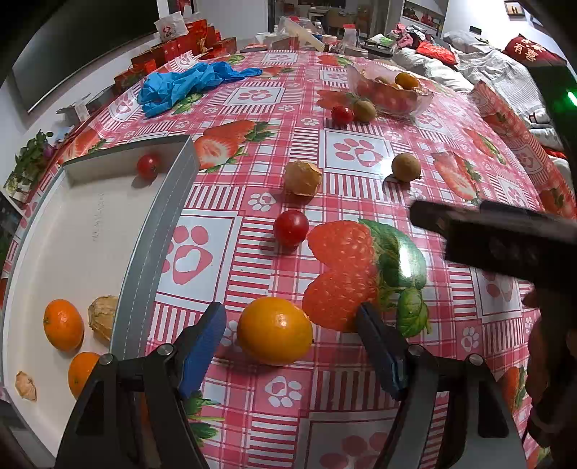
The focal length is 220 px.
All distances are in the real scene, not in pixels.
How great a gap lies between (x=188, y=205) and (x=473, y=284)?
23.0 centimetres

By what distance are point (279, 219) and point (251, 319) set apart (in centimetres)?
6.2

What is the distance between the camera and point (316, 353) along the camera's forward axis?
0.365 feet

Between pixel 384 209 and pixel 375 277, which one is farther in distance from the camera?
pixel 384 209

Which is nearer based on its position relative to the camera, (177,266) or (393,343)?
(393,343)

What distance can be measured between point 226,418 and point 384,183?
203 mm

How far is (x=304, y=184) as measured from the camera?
147mm

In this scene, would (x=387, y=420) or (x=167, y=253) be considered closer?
(x=387, y=420)

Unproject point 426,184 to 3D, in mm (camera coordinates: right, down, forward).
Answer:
(126, -58, 175)

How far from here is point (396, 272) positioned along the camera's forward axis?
134 mm

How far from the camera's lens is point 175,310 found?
0.120 meters

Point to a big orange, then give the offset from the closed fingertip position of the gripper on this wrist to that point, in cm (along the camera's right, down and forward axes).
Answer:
(275, 330), offset (-0.6, 0.0, -4.3)

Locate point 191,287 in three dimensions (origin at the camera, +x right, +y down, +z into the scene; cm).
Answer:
(-6.2, 2.5, 12.8)

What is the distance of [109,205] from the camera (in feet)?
0.509

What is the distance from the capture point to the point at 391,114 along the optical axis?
0.755 feet

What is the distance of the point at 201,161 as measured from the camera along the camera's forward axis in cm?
18.4

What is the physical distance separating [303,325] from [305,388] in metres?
0.041

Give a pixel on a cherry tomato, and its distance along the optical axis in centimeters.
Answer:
[147,165], 15.5 centimeters

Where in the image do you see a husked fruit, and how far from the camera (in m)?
(302, 178), 0.145 m

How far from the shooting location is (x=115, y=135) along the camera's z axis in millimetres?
227
